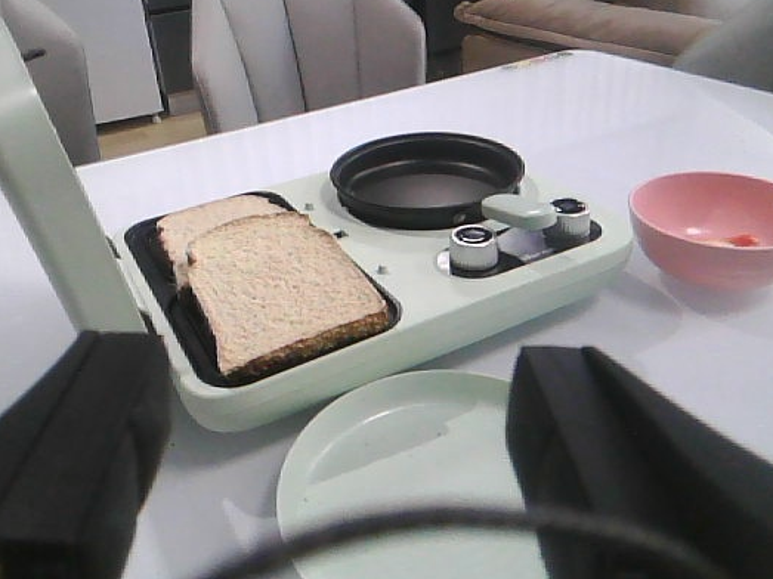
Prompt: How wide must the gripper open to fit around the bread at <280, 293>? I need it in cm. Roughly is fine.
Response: 10 cm

